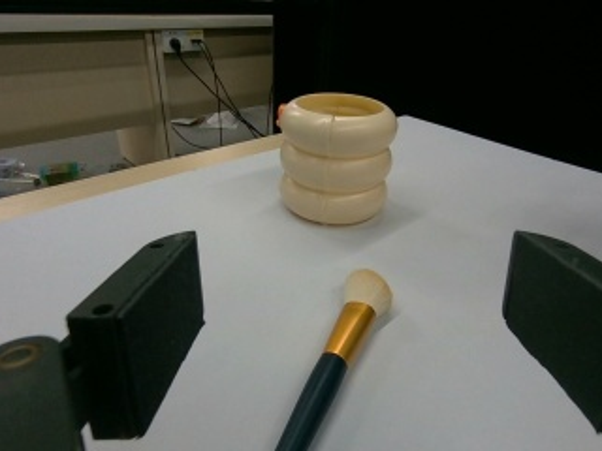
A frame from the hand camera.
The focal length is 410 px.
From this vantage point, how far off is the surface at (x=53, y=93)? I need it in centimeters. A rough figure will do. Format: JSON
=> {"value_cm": 151}
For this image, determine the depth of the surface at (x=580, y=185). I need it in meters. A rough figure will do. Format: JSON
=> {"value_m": 0.48}
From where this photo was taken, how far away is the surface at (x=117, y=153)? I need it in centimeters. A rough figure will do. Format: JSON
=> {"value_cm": 234}
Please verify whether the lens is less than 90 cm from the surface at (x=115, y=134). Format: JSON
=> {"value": false}
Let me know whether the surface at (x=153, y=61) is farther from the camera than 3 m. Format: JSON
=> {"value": false}
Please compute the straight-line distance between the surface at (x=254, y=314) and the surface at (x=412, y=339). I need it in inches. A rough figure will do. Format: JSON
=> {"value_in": 4}
